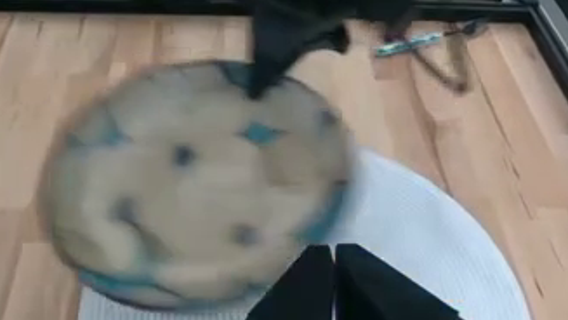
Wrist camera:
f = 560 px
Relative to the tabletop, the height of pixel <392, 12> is 19.6 cm.
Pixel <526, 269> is 0.0 cm above the tabletop.
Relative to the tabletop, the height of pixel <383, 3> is 20.0 cm.
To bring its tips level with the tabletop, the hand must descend 33.9 cm.
